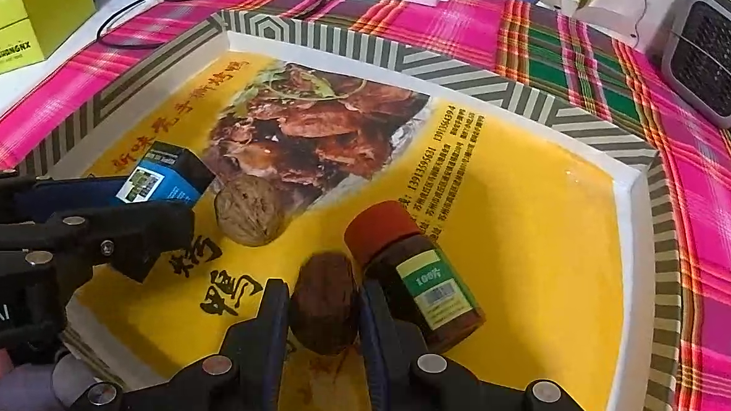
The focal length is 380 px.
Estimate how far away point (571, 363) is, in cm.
12.2
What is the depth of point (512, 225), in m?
0.167
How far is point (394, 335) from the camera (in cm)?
9.0
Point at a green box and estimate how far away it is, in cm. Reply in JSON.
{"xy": [14, 28], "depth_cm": 30.0}
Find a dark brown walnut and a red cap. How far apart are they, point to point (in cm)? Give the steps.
Dark brown walnut: pixel (323, 316), depth ~ 11.0 cm
Red cap: pixel (382, 224), depth ~ 13.4 cm
Gap in the image plane ~ 3.3 cm
Depth gap = 13.4 - 11.0 = 2.4 cm
Straight-line distance = sqrt(gap in the image plane**2 + depth gap**2) = sqrt(3.3**2 + 2.4**2) = 4.1 cm
